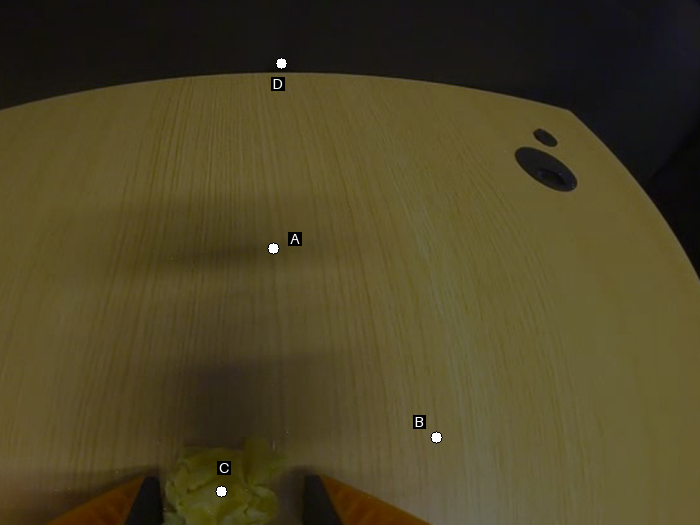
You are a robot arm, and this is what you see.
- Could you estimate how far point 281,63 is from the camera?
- 38.4 cm
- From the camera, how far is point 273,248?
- 23.2 cm
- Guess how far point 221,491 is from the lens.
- 12.9 cm
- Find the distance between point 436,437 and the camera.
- 17.9 cm
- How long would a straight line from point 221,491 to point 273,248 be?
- 15.1 cm
